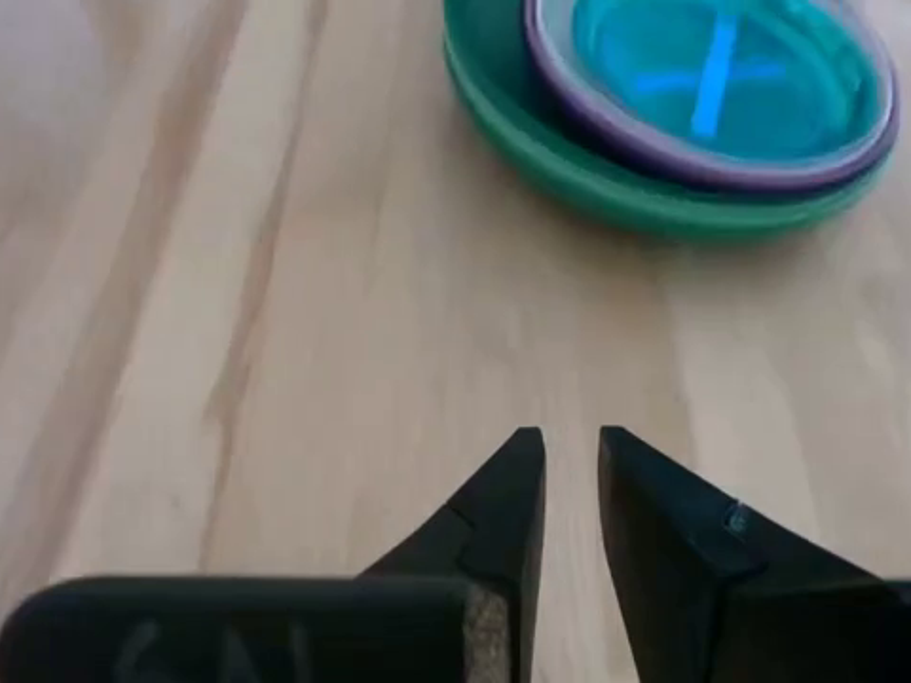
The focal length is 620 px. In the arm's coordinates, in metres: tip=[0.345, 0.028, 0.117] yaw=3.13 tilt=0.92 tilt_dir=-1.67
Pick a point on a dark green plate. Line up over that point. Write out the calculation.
Dark green plate: pixel (638, 202)
Going straight down, the gripper lands at: (496, 587)
Error right in the image ≈ 0.056 m
Error up in the image ≈ 0.152 m
Image right, in the arm's axes = (cos(yaw), sin(yaw)) = (cos(3.13), sin(3.13)) = (-1.000, 0.012)
Image up, in the arm's axes = (-sin(yaw), cos(yaw)) = (-0.012, -1.000)
Move = error right × image right + error up × image up = 0.056 × (-1.000, 0.012) + 0.152 × (-0.012, -1.000) = (-0.058, -0.151) m
New position = tip + move = (0.345, 0.028) + (-0.058, -0.151) = (0.287, -0.123) m
Distance to move = √((-0.058)² + (-0.151)²) = 0.162 m
Lined up before the move (within 0.02 m)? 0.162 ≥ 0.02, so no
